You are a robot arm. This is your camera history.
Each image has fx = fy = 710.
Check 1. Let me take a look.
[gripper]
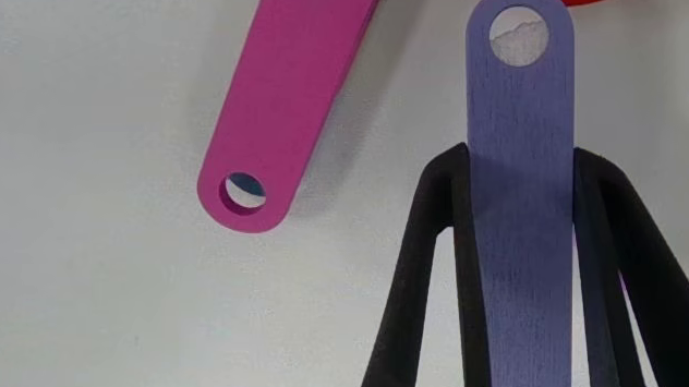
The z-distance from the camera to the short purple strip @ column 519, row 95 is 0.110 m.
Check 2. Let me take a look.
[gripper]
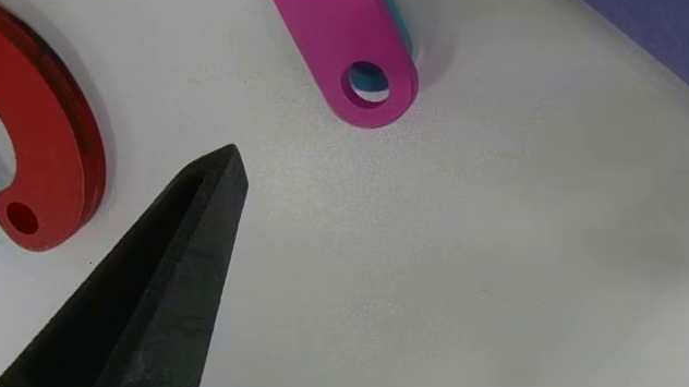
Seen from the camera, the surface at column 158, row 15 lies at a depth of 0.166 m.
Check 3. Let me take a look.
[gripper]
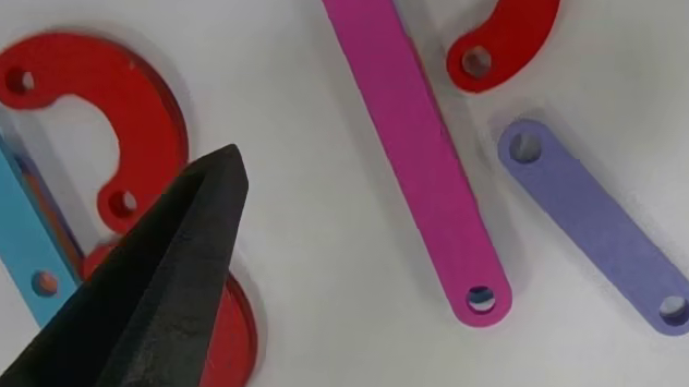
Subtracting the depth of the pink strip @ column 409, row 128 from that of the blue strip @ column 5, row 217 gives 0.036 m.
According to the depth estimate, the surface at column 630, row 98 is 0.207 m from the camera.
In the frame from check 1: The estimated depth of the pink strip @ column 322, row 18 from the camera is 0.137 m.
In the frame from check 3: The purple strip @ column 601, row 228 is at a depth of 0.212 m.
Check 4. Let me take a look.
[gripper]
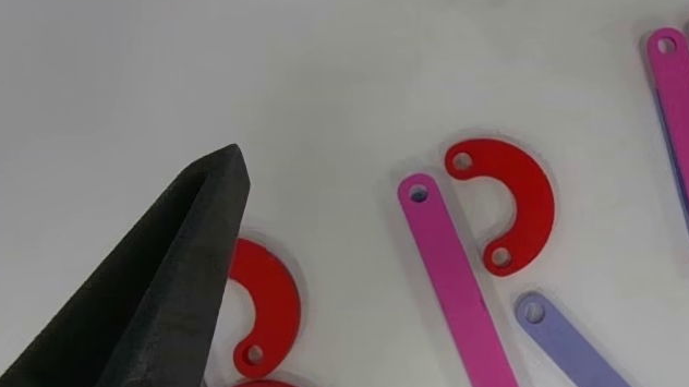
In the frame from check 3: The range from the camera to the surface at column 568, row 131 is 0.214 m.
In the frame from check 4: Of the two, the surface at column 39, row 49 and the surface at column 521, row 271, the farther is the surface at column 39, row 49.
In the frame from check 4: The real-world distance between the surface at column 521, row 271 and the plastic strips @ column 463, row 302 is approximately 0.033 m.
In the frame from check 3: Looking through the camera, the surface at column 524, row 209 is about 0.222 m away.
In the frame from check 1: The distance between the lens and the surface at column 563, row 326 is 0.121 m.
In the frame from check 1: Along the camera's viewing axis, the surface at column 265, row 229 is 0.157 m out.
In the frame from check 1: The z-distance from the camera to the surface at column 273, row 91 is 0.144 m.
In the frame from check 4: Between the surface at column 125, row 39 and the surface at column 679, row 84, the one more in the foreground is the surface at column 679, row 84.
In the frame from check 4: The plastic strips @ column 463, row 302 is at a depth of 0.324 m.
